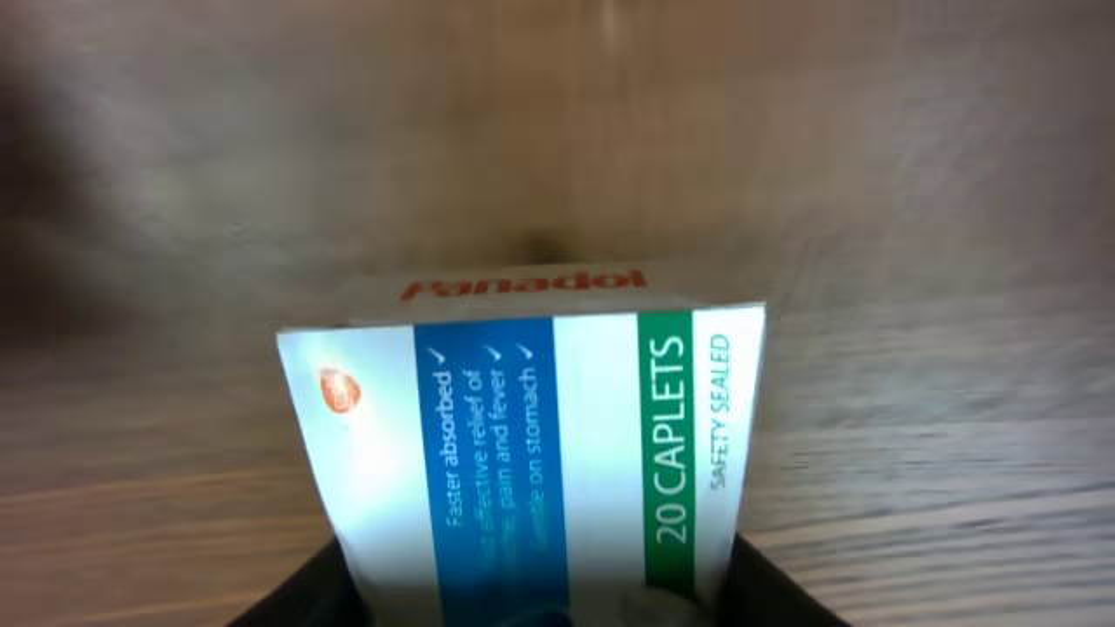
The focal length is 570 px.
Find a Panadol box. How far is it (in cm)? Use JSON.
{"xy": [525, 401], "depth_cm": 6.1}
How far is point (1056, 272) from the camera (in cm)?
10.6
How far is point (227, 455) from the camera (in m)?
0.12
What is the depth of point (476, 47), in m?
0.10
